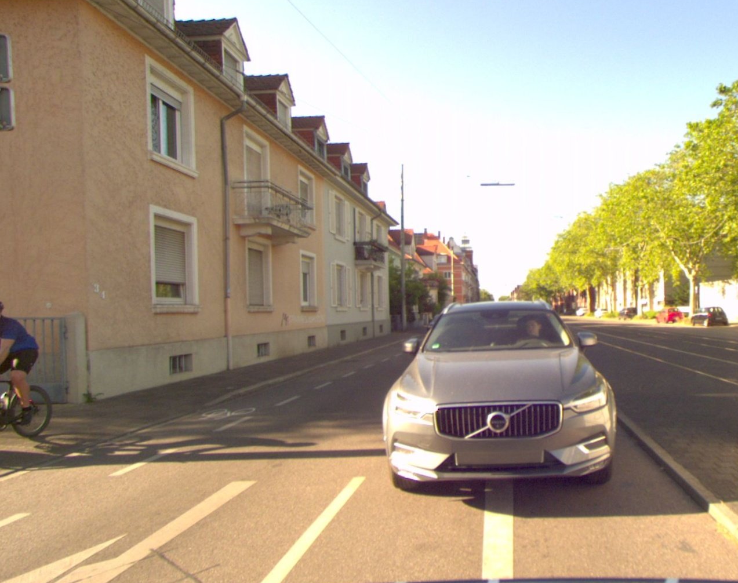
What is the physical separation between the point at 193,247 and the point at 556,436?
39.0 feet

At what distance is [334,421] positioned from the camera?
870 cm

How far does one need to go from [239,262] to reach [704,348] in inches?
589

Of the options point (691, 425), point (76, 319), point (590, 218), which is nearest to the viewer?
point (691, 425)

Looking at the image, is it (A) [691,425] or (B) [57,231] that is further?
(B) [57,231]

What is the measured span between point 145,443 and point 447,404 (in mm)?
5754

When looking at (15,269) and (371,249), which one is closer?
(15,269)

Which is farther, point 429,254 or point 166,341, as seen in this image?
point 429,254

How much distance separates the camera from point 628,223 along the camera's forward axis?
4029 centimetres

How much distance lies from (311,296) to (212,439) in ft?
46.2

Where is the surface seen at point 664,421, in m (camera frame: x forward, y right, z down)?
(6.28, 3.92, 1.74)

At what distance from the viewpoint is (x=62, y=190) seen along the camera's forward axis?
35.5ft

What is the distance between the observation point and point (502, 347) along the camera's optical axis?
6.97m

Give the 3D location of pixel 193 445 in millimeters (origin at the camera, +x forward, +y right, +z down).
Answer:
(7808, -2231, 2099)

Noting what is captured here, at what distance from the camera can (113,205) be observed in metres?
11.5

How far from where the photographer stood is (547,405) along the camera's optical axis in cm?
370

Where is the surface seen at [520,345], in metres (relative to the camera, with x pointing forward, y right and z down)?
(6.90, 2.09, 0.73)

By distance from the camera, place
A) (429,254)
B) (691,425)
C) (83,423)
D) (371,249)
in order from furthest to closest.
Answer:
(429,254)
(371,249)
(83,423)
(691,425)

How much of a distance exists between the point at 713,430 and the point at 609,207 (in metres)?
52.9

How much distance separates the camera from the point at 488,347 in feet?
23.1

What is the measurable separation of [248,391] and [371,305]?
18.6 m

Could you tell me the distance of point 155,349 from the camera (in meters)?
12.5

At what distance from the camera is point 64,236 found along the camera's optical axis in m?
10.8
